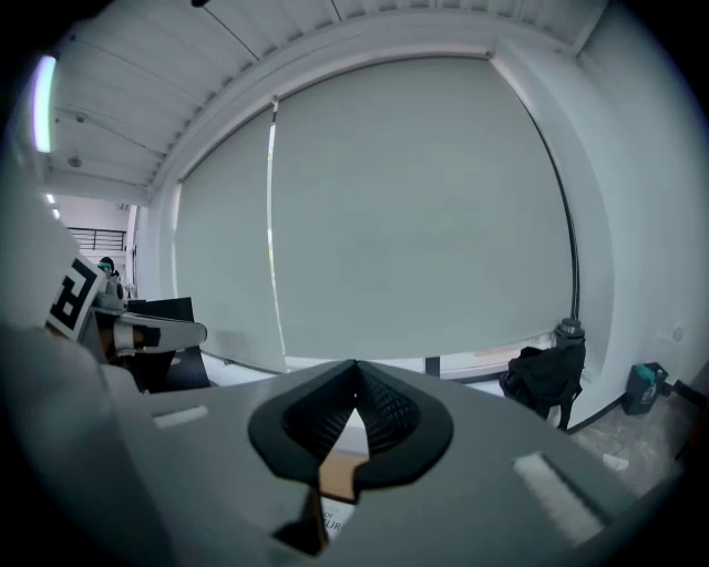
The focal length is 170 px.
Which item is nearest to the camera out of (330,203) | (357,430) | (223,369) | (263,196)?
(357,430)

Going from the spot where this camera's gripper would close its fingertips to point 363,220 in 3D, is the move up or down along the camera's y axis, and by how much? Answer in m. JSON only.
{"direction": "up", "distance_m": 0.325}

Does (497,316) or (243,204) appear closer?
(497,316)

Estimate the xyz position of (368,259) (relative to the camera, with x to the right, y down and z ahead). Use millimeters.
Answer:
(55, -87, 767)

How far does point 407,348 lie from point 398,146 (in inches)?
38.81

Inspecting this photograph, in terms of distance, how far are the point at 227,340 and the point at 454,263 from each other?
5.213 feet

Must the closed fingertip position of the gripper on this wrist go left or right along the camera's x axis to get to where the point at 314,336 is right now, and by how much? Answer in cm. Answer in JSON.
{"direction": "left", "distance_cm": 21.8}

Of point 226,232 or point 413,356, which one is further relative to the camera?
point 226,232

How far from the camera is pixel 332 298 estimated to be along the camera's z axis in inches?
32.30

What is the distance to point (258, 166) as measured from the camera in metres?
0.93

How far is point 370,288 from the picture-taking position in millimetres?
770

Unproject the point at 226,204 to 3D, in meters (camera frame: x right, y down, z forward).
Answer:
(-0.989, -0.567, 1.030)

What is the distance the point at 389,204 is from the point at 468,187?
1.247 ft

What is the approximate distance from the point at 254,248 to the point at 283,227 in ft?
0.84

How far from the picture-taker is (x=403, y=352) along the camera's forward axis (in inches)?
28.98

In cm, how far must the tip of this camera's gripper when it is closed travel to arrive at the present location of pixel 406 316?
67.7

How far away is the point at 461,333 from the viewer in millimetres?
672

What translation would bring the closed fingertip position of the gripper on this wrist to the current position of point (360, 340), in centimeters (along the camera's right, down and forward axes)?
(2.7, 24.9, 68.1)

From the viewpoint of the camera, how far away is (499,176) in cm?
58.3

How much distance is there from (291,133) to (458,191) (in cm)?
106.4

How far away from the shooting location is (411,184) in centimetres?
69.7

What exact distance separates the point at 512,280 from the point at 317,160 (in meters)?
1.17

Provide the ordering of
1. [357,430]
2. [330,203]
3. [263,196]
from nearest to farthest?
[357,430] < [330,203] < [263,196]

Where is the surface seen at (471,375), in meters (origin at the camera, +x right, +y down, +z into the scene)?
(0.602, 0.511, 0.704)

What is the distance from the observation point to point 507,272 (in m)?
0.61

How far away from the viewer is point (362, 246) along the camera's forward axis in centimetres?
77.1

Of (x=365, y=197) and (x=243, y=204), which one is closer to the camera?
(x=365, y=197)
